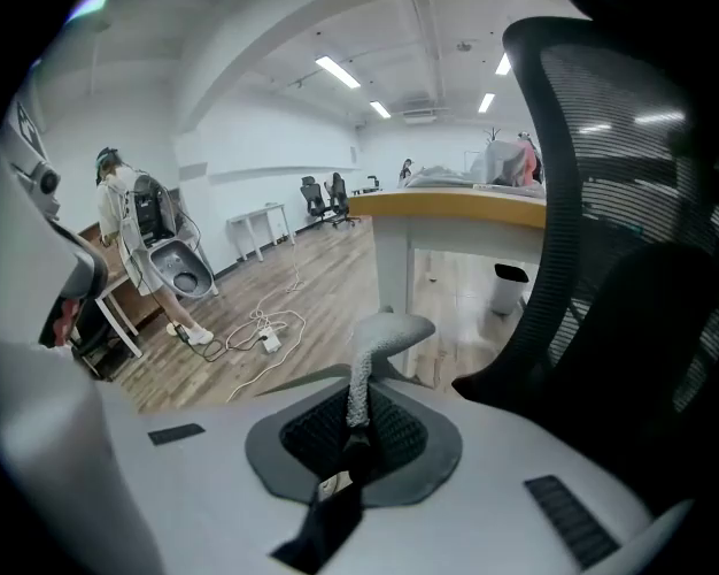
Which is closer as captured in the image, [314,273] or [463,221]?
[463,221]

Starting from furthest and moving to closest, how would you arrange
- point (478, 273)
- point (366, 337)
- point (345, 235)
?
point (345, 235) → point (478, 273) → point (366, 337)

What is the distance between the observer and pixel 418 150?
13.211 ft

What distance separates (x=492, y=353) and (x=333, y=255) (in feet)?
6.418

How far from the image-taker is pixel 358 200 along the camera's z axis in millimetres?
200

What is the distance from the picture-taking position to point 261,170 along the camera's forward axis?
2501 millimetres

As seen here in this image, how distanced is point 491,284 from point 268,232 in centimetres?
346.0

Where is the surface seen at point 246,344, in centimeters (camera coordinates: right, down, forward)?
(-77.7, 38.5, 103.4)

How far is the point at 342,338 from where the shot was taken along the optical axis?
100.1 centimetres

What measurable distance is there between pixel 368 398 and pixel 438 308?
3.758ft

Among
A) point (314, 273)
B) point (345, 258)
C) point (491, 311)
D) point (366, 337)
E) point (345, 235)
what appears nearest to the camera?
point (366, 337)

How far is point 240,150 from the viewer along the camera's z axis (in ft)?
6.605

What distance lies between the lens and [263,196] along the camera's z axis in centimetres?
269.2

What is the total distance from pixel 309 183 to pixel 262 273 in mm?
2396

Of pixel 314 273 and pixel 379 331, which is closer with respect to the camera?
pixel 379 331

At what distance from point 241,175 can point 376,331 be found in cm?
339.6

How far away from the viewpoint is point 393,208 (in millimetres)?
185

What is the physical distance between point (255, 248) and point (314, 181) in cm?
203.9

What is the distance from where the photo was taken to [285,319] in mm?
1226

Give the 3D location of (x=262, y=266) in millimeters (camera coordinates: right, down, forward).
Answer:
(-1379, -307, 2279)

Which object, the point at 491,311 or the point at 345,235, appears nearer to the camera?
the point at 491,311

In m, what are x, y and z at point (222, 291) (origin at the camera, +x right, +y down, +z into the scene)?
(-1.661, 0.039, 1.788)

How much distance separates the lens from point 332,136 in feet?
11.950
